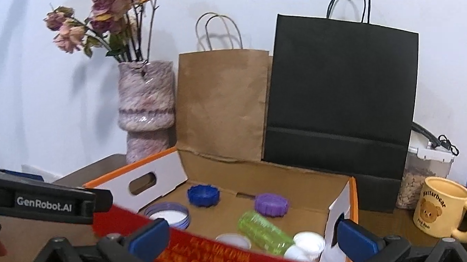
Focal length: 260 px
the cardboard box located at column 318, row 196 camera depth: 0.417 metres.
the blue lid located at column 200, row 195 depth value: 0.418 metres.
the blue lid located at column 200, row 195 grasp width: 0.054 metres.
